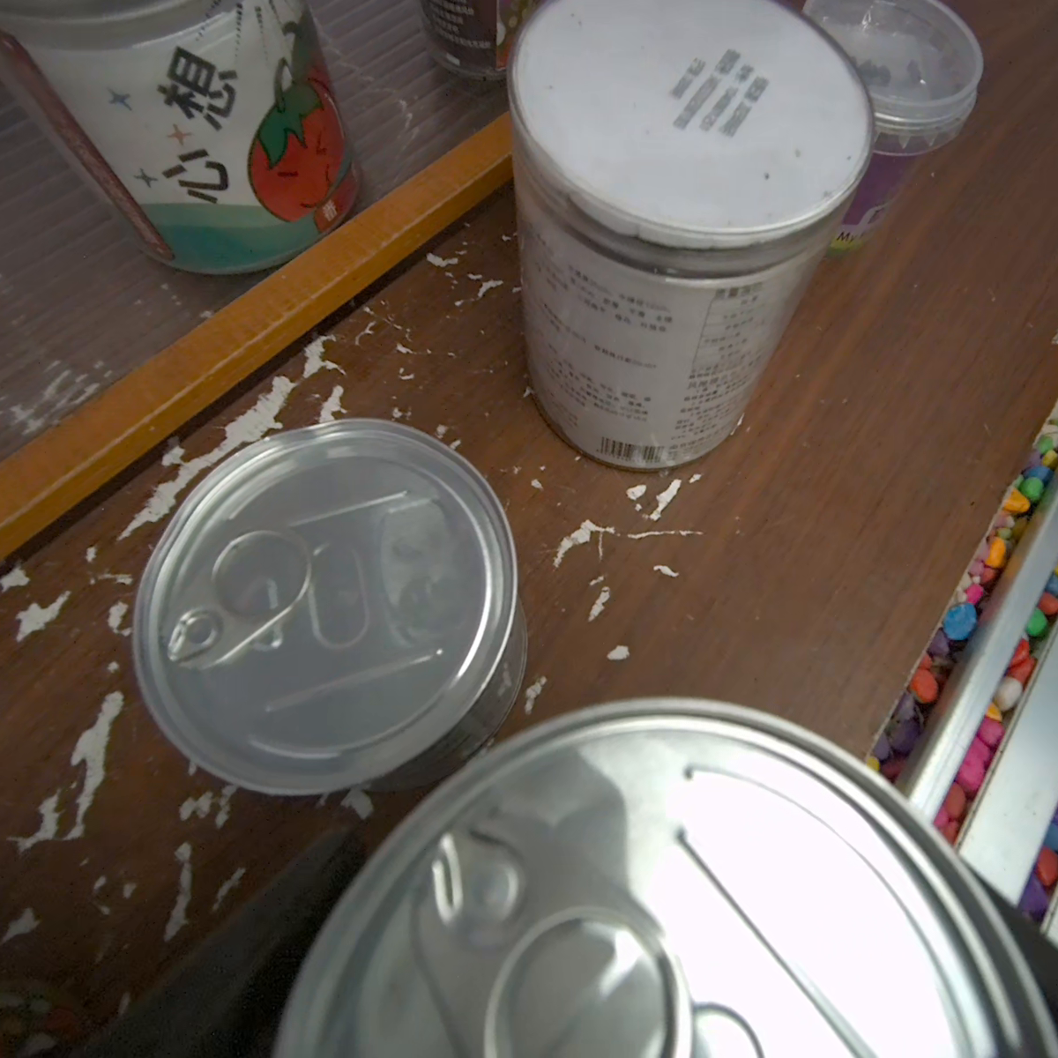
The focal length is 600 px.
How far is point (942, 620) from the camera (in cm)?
20.1
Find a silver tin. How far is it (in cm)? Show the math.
Location: (323, 605)
Edges: (134, 628), (516, 587)
Size in pixels = sqrt((516 - 134)^2 + (628 - 587)^2) = 384 px
Real size: about 7.5 cm
Depth = focal length * real size / size in pixels = 600 * 7.5 / 384 = 11.7 cm
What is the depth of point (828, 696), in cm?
18.7
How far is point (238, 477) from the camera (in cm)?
12.9
